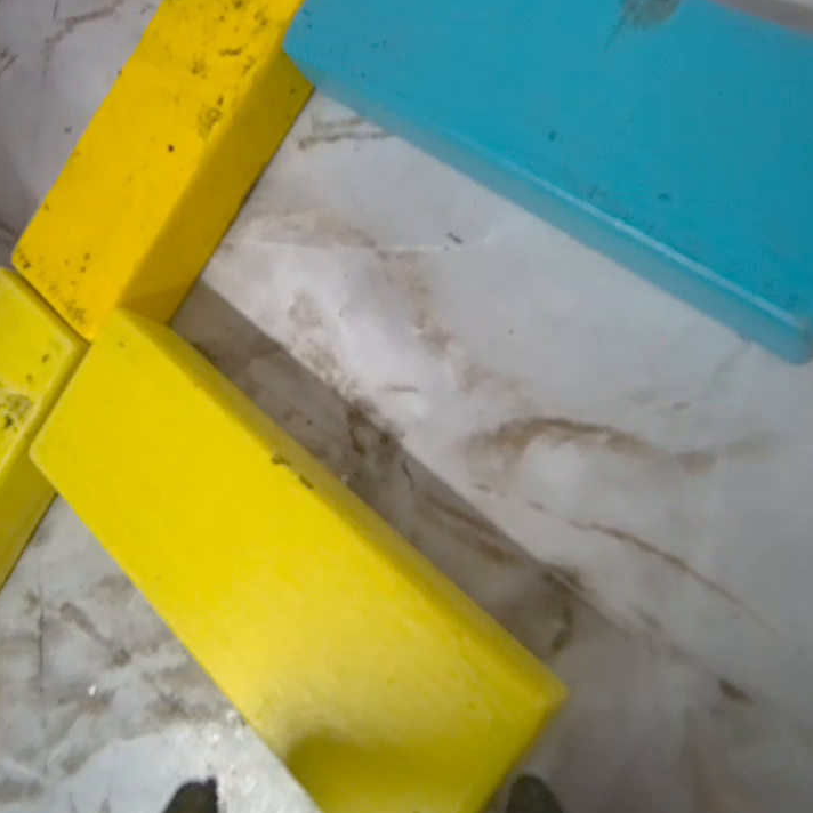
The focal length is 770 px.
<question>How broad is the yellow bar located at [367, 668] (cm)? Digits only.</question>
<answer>3.1</answer>
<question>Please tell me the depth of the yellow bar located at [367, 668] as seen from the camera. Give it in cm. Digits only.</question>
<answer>9.7</answer>
